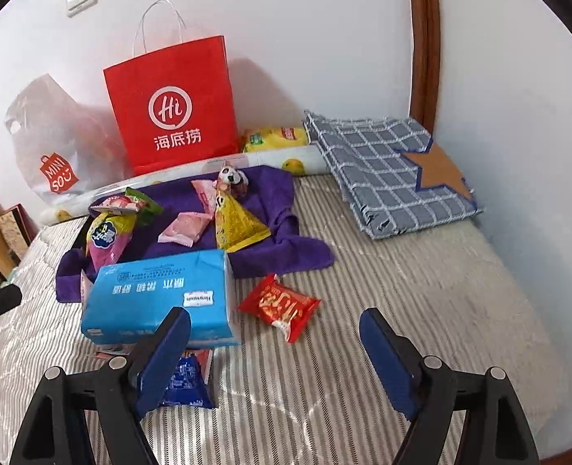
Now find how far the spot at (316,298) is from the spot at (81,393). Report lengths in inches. Just about 8.6 in.
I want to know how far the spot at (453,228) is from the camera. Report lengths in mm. That's 342 mm.
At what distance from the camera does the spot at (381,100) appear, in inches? Approximately 21.7 in.
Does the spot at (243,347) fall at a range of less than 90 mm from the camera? No.
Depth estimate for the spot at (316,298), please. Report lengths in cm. About 24.5 cm.
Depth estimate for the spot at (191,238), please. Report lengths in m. Roughly 0.315 m.
